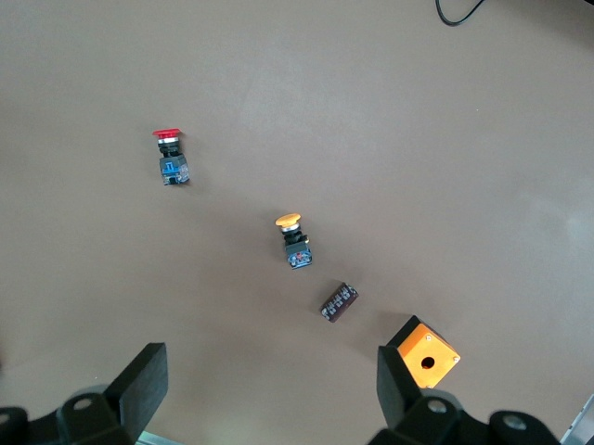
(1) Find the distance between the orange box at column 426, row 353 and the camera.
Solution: 550 millimeters.
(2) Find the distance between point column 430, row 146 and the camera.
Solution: 552 millimeters.
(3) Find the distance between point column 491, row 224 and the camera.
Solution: 579 millimeters.
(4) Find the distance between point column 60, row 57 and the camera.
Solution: 513 millimeters.
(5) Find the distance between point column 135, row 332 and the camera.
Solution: 596 millimeters.
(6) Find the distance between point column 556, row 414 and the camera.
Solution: 649 millimeters.
